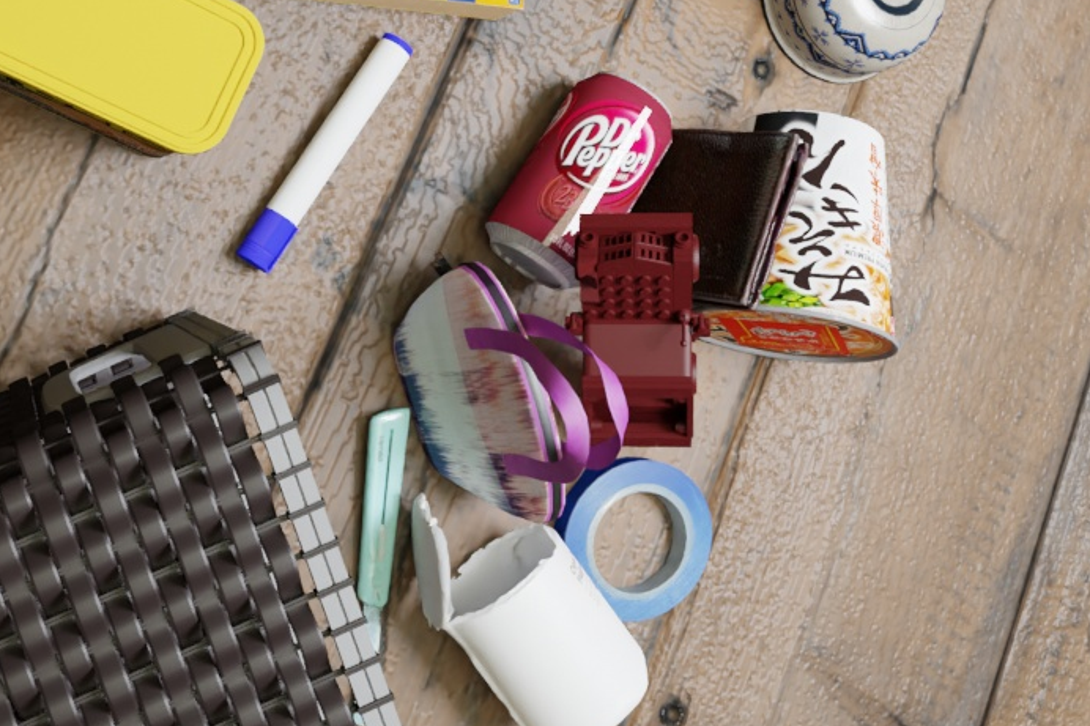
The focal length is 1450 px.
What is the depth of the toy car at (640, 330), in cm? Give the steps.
Edge pixels: (636, 213), (631, 446)
True size ≈ 12.1 cm
Size in the image = √((636 - 631)² + (446 - 213)²) = 233 px
Distance = focal length · true size / size in the image = 1450 · 12.1 / 233 = 75.3 cm
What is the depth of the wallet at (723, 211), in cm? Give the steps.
Edge pixels: (720, 130), (720, 307)
True size ≈ 9.8 cm
Size in the image = 307 - 130 = 177 px
Distance = focal length · true size / size in the image = 1450 · 9.8 / 177 = 80.3 cm
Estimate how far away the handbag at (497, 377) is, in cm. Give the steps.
Edge pixels: (408, 309), (610, 464)
True size ≈ 12.6 cm
Size in the image = √((610 - 408)² + (464 - 309)²) = 255 px
Distance = focal length · true size / size in the image = 1450 · 12.6 / 255 = 71.6 cm
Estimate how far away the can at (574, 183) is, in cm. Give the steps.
Edge pixels: (640, 87), (519, 272)
True size ≈ 12.2 cm
Size in the image = √((640 - 519)² + (272 - 87)²) = 221 px
Distance = focal length · true size / size in the image = 1450 · 12.2 / 221 = 80.0 cm
